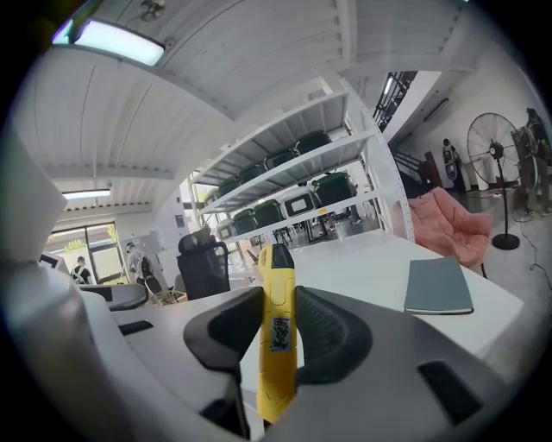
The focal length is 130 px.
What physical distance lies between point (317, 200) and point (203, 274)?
1146 millimetres

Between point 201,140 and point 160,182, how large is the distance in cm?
177.0

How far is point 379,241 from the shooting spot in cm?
103.2

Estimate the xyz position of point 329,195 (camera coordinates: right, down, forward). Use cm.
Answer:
(41.6, -23.9, 105.4)

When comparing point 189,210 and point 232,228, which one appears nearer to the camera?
point 232,228

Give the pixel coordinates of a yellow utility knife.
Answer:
(277, 332)

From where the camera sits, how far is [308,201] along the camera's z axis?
113.4 cm

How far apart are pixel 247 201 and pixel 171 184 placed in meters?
2.608

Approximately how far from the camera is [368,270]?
16.33 inches

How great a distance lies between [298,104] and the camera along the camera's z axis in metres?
1.925

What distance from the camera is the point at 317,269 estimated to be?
59.1 centimetres

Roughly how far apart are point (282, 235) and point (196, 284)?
3884 millimetres

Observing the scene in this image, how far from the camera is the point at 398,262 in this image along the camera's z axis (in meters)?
0.365

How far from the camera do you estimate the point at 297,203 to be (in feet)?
3.817

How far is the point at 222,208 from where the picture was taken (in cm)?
172.3

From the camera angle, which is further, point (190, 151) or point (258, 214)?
point (190, 151)

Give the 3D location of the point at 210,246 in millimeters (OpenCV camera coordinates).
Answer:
(-551, 178, 962)

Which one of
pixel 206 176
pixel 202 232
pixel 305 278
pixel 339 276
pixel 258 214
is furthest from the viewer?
pixel 206 176
